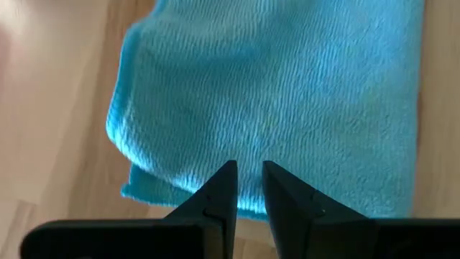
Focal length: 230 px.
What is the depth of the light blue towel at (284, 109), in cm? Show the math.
Physical size ≈ 16.3 cm
Opposite edges: (110, 109), (416, 109)
Size in the image = 416 - 110 = 306 px
Distance = focal length * physical size / size in the image = 230 * 16.3 / 306 = 12.3 cm
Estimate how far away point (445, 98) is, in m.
0.13
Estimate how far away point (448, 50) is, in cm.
13.4
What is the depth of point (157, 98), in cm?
12.0
